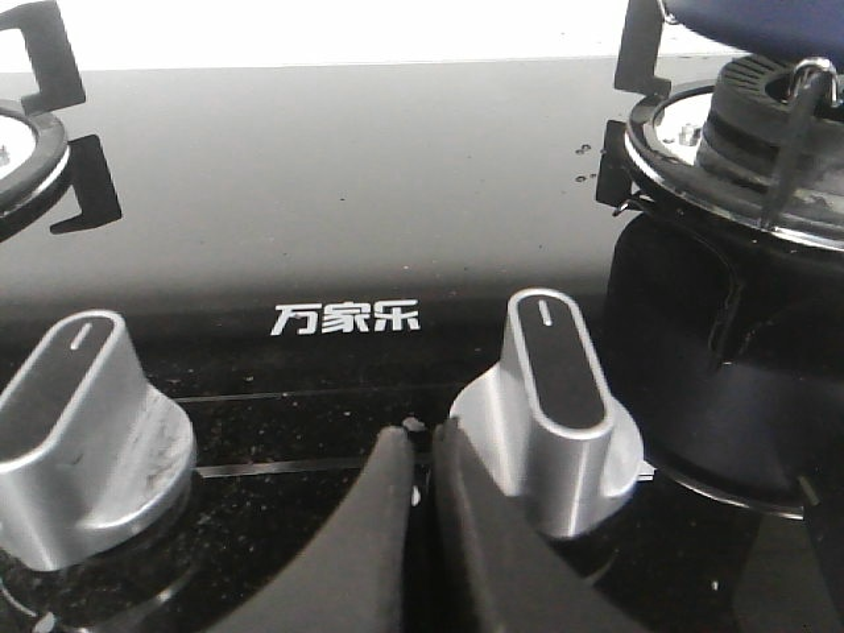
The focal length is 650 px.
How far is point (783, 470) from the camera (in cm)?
15.9
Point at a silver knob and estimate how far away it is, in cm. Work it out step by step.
Location: (98, 451)
Endpoints: (20, 370), (130, 535)
Apparent size = sqrt((130 - 20)^2 + (535 - 370)^2) = 198 px
Physical size: about 4.3 cm
Depth = focal length * physical size / apparent size = 650 * 4.3 / 198 = 14.1 cm
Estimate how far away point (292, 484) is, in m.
0.159
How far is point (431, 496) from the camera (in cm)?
9.5
